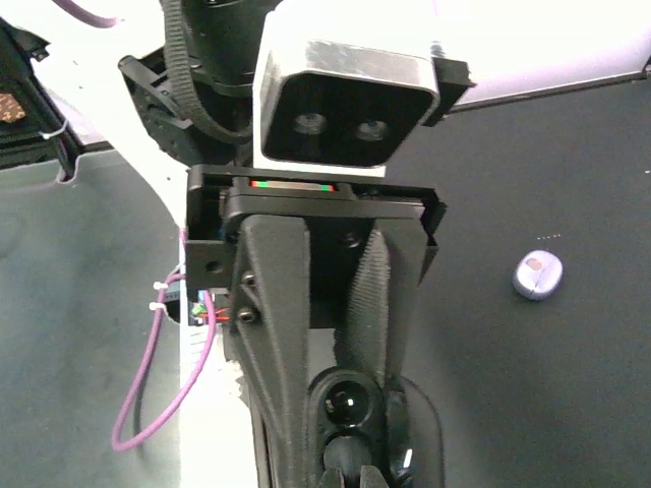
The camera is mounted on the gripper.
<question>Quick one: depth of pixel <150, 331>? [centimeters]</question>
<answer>51.0 centimeters.</answer>
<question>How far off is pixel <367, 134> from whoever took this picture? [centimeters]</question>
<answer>The camera is 12.8 centimeters from pixel <367, 134>.</answer>
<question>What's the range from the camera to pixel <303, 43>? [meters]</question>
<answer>The depth is 0.102 meters.</answer>
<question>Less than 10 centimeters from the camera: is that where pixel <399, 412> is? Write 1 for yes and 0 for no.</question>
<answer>0</answer>
